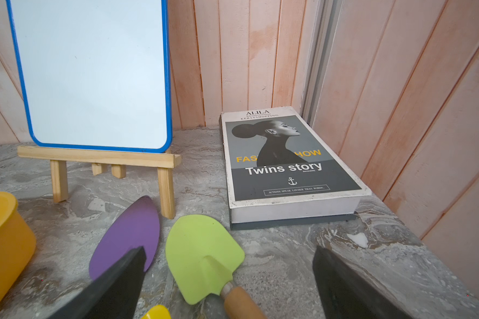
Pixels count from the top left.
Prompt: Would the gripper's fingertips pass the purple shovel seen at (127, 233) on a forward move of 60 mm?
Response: No

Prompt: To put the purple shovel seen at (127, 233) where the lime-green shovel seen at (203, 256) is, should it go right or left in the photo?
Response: Right

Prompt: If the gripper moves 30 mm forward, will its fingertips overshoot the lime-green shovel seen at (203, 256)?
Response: No

